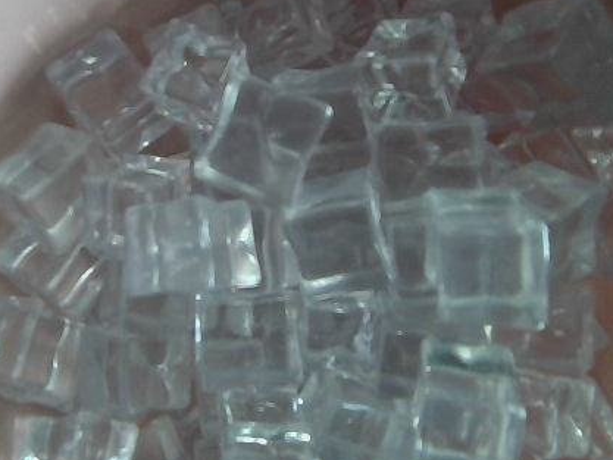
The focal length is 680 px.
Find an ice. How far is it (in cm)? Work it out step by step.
Pixel: (94, 77)
Edges: (77, 47), (143, 148)
Size in pixels = √((143 - 77)² + (148 - 47)²) = 121 px
Physical size ≈ 2.9 cm
Depth = focal length × physical size / size in pixels = 680 × 2.9 / 121 = 16.3 cm
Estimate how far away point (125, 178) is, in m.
0.17
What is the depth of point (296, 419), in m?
0.16
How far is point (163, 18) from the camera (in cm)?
16.8
